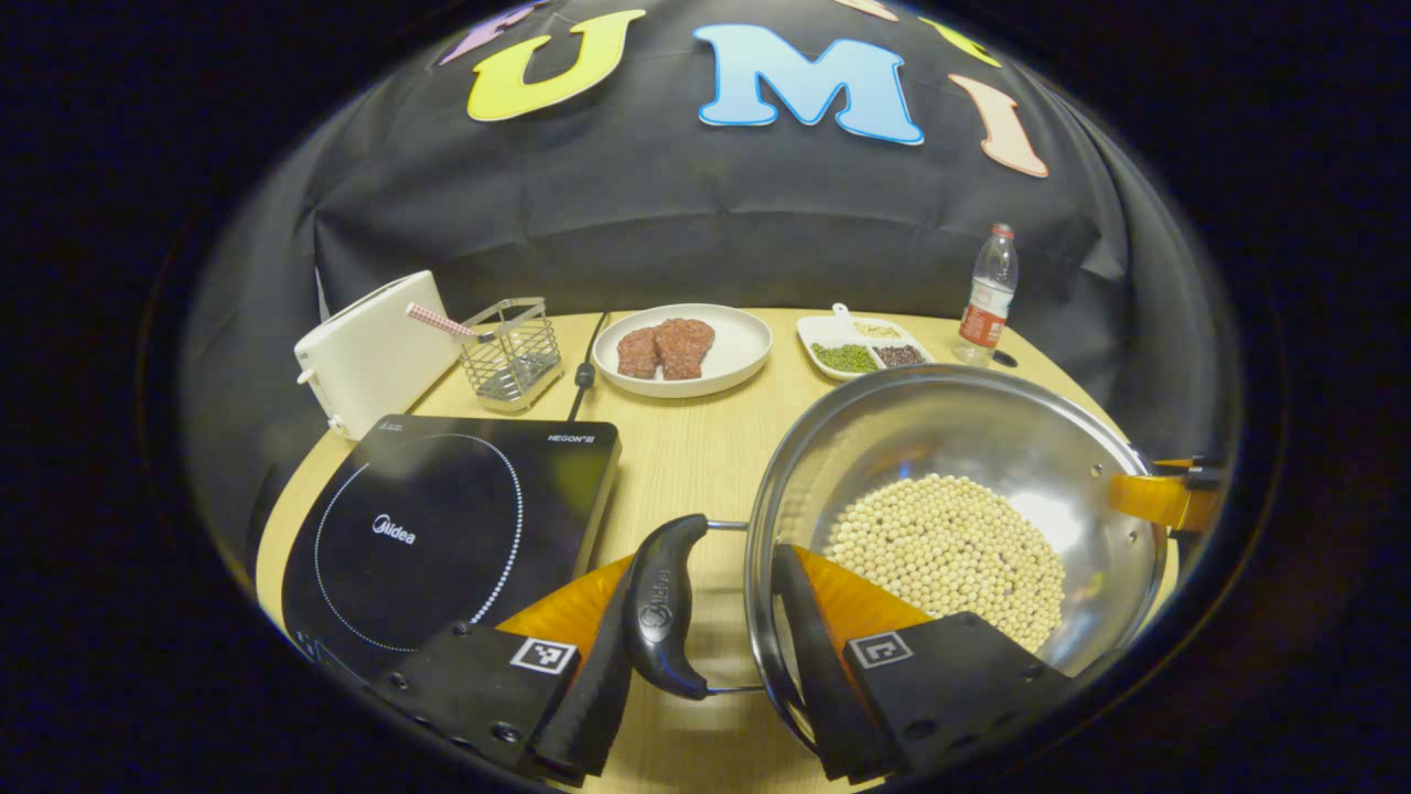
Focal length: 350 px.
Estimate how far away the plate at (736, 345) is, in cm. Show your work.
True span ≈ 22.1 cm
Edge pixels: (593, 350), (768, 350)
Apparent span = 768 - 593 = 175 px
Distance = focal length × true span / apparent span = 350 × 22.1 / 175 = 44.2 cm
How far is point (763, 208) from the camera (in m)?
0.467
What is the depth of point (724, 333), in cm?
47.8
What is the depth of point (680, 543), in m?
0.131
